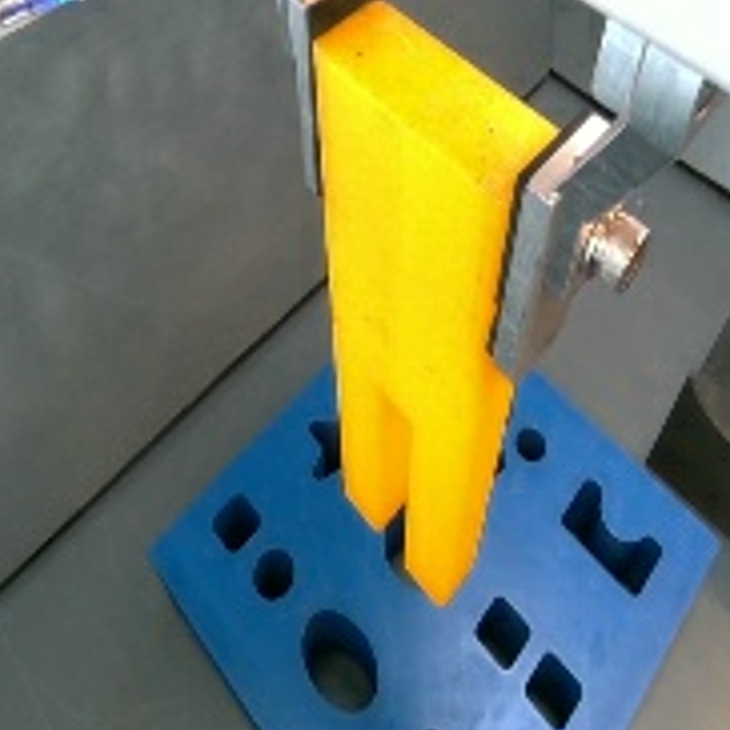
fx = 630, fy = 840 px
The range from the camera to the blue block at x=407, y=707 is 0.306 m.
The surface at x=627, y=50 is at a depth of 0.090 m.
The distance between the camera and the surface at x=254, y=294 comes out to 0.468 m.
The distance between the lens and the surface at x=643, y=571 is 0.358 m.
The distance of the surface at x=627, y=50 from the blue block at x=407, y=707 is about 0.270 m.
